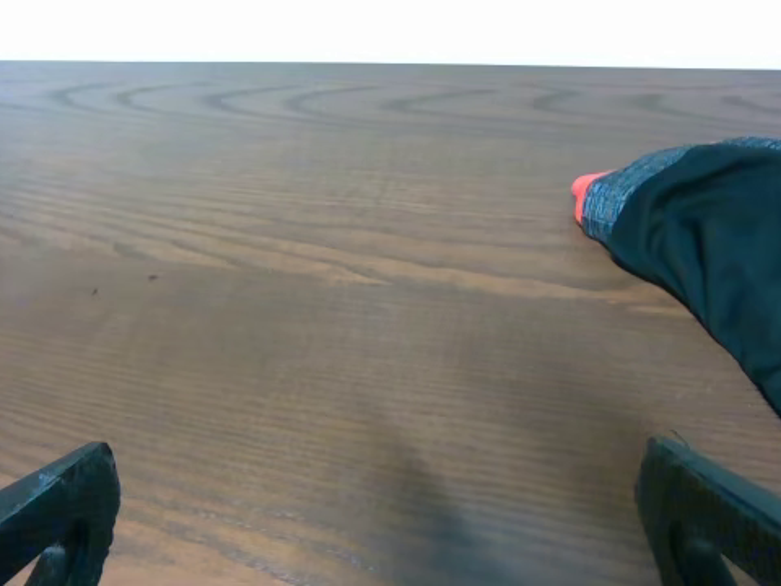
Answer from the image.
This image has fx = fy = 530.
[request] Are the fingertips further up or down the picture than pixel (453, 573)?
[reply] up
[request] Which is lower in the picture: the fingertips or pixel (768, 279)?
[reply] the fingertips
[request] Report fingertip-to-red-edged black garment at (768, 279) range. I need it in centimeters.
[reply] 27.0 cm
